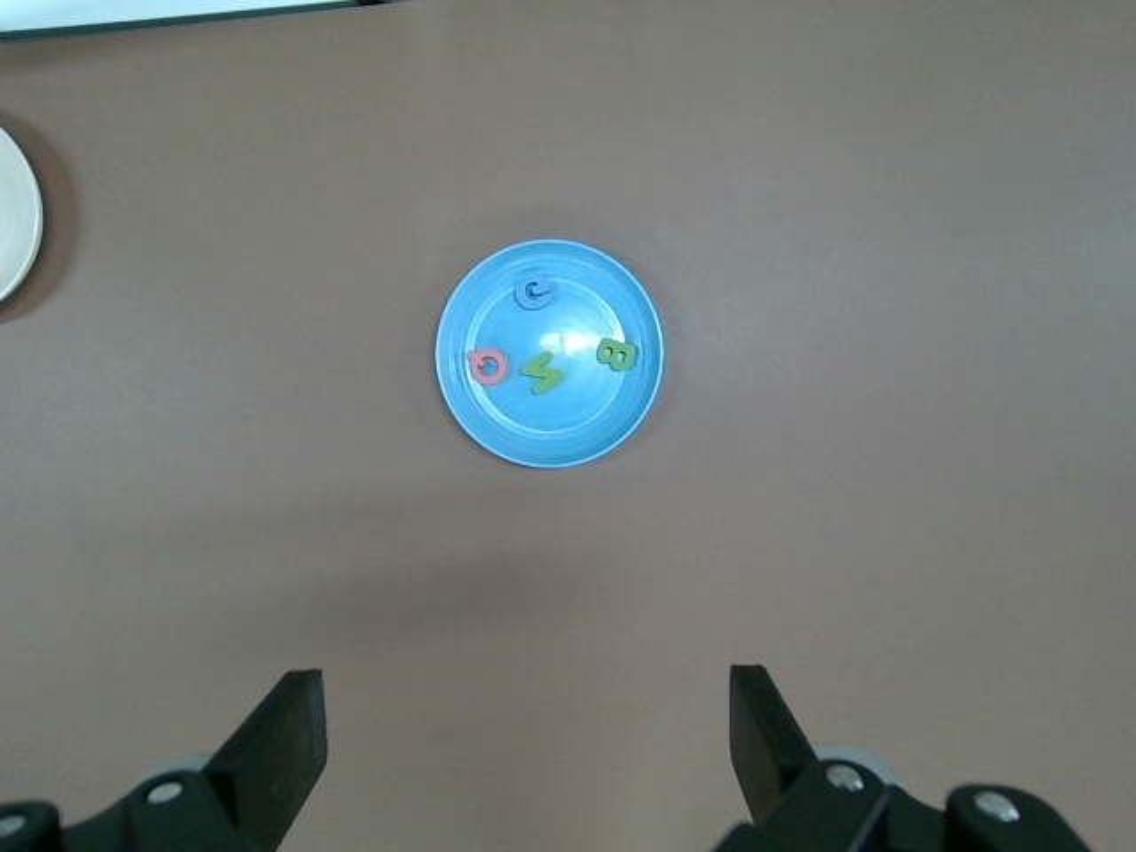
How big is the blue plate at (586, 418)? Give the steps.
Real size ≈ 20.2 cm
Edge pixels: (435, 354), (664, 354)
Size in pixels = 664 - 435 = 229 px
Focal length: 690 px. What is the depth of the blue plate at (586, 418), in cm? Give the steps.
Distance = focal length * real size / size in pixels = 690 * 20.2 / 229 = 60.9 cm
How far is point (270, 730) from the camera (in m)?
0.123
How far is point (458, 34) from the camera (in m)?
0.614
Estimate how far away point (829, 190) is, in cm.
61.8
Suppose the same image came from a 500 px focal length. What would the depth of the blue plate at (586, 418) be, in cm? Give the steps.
Distance = focal length * real size / size in pixels = 500 * 20.2 / 229 = 44.1 cm
